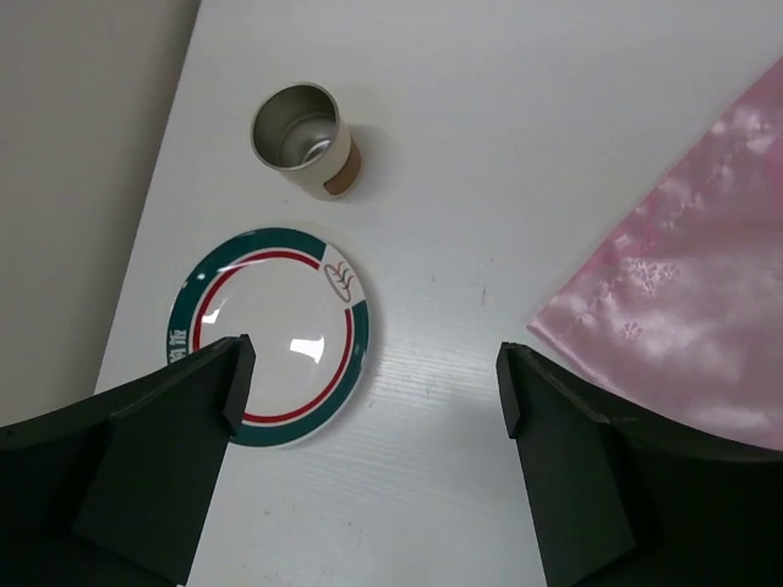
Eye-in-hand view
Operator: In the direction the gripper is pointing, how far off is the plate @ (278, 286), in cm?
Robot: around 21.1 cm
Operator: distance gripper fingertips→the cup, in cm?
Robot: around 35.0 cm
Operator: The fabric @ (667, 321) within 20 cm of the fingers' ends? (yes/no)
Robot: no
